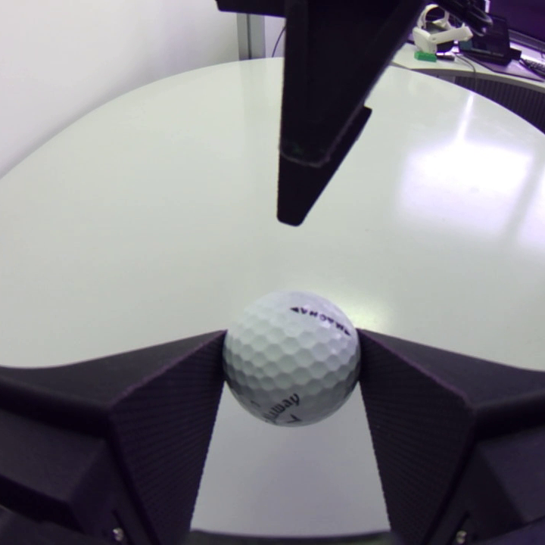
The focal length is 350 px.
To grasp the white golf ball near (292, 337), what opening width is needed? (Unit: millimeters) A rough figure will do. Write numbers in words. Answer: Forty-nine millimetres.
